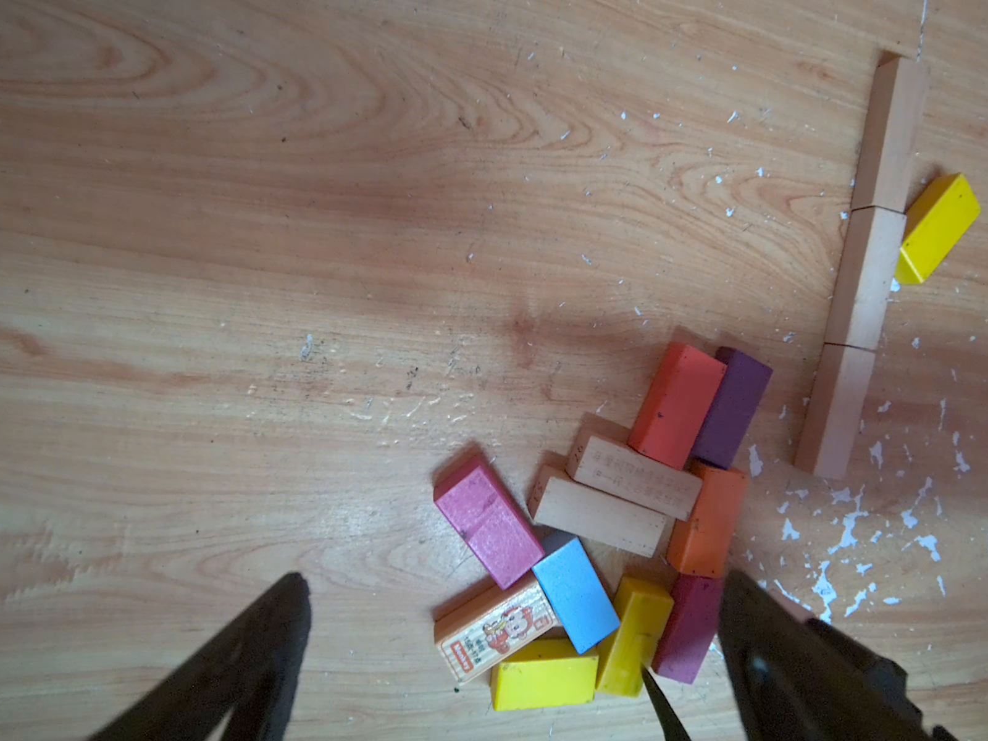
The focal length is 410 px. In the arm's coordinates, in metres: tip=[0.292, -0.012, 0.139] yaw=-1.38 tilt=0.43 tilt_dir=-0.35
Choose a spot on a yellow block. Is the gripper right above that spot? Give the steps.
Yellow block: at (937, 228)
Spot straight below the gripper: (459, 436)
Offset right in the picture: about 0.289 m
Offset up in the picture: about 0.106 m
Picture right, in the arm's axes = (cos(yaw), sin(yaw)) = (cos(-1.38), sin(-1.38)) = (0.190, -0.982)
Picture up, in the arm's axes = (-sin(yaw), cos(yaw)) = (0.982, 0.190)
Move = offset right * picture right + offset up * picture up = 0.289 * (0.190, -0.982) + 0.106 * (0.982, 0.190) = (0.159, -0.264) m
New position = tip + move = (0.292, -0.012) + (0.159, -0.264) = (0.451, -0.276) m
Length of the move = sqrt(0.159^2 + (-0.264)^2) = 0.308 m
Lined up (within 0.02 m)? 0.308 >= 0.02, so no
